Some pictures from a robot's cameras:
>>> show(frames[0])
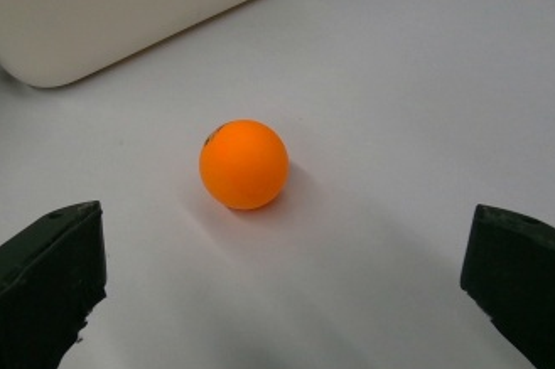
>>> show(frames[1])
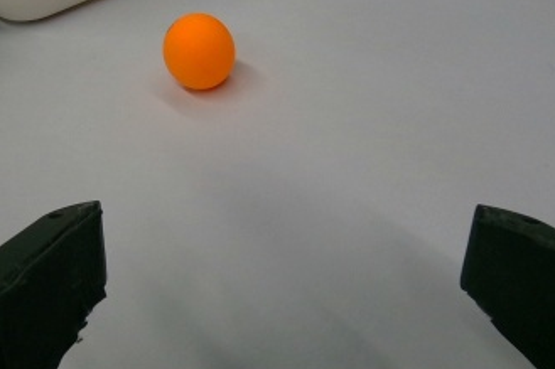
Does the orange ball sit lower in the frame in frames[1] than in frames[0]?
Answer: no
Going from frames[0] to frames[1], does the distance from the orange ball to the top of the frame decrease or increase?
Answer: decrease
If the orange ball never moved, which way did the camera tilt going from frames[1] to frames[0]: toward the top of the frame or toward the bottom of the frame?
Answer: toward the top of the frame
